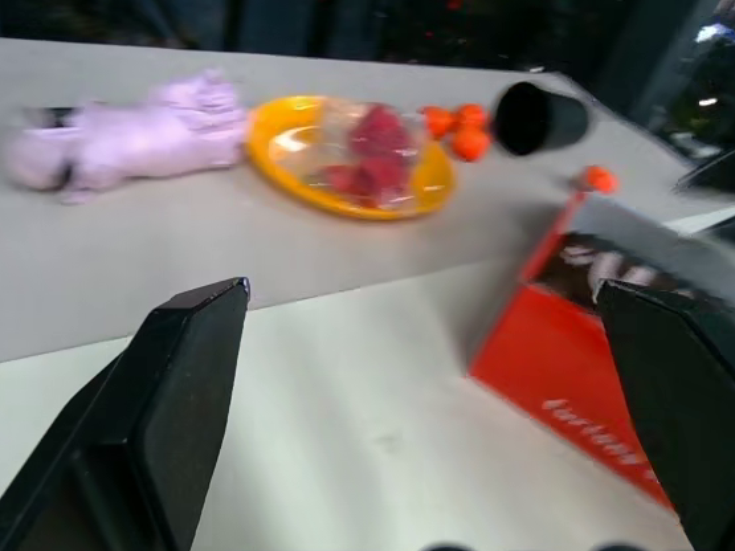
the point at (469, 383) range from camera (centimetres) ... 32.1
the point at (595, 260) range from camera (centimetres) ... 33.7
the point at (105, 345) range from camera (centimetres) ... 27.8
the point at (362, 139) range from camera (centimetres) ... 44.4
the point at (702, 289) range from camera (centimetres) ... 34.6
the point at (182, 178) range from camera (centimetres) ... 40.4
